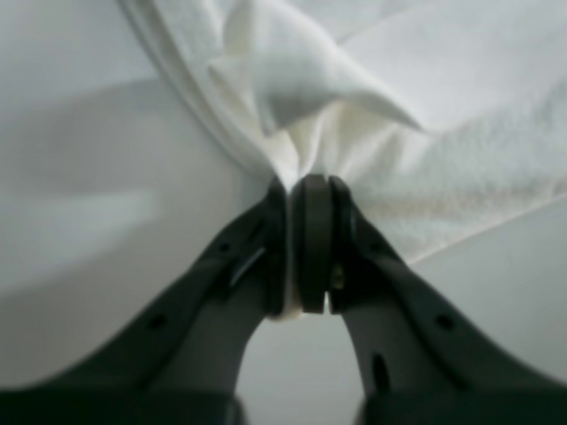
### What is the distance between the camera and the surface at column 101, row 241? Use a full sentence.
The range from the camera to the surface at column 101, row 241 is 4.6 inches.

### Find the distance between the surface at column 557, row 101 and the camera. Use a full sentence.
The camera sees the surface at column 557, row 101 at a depth of 4.7 inches.

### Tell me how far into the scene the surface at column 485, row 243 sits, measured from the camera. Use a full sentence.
Looking through the camera, the surface at column 485, row 243 is about 4.8 inches away.

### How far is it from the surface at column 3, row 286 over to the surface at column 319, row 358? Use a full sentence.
A straight line from the surface at column 3, row 286 to the surface at column 319, row 358 would be 4.6 inches long.

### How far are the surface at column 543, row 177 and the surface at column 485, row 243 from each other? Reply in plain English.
Straight-line distance, the surface at column 543, row 177 to the surface at column 485, row 243: 1.4 inches.

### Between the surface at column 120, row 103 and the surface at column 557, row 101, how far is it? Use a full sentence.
The distance of the surface at column 557, row 101 from the surface at column 120, row 103 is about 6.5 inches.

